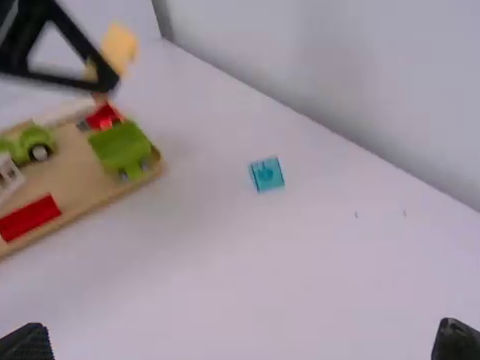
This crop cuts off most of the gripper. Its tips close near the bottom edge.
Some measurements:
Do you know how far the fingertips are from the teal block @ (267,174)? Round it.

About 36 centimetres straight-line.

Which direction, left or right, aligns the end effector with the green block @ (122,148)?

Left, I think.

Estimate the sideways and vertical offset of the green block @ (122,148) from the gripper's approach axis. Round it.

Shift 14 centimetres left and 8 centimetres down.

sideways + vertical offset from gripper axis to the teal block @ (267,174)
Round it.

Shift 3 centimetres right and 10 centimetres down.

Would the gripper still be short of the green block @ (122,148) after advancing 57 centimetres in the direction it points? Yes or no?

no

